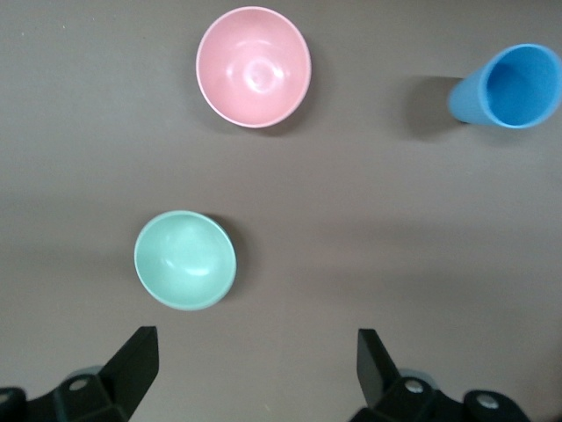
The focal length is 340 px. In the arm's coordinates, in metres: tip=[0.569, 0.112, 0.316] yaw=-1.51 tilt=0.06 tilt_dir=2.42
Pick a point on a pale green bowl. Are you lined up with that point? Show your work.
Pale green bowl: pixel (184, 258)
Spot straight below the gripper: (282, 218)
Gap right in the picture ~ -0.145 m
Gap up in the picture ~ -0.059 m
Picture right, in the arm's axes = (cos(yaw), sin(yaw)) = (cos(-1.51), sin(-1.51)) = (0.061, -0.998)
Picture up, in the arm's axes = (-sin(yaw), cos(yaw)) = (0.998, 0.061)
Move = gap right * picture right + gap up * picture up = -0.145 * (0.061, -0.998) + (-0.059) * (0.998, 0.061) = (-0.068, 0.141) m
New position = tip + move = (0.569, 0.112) + (-0.068, 0.141) = (0.501, 0.253) m
Distance to move = sqrt((-0.068)**2 + 0.141**2) = 0.157 m
Lined up (within 0.02 m)? 0.157 >= 0.02, so no
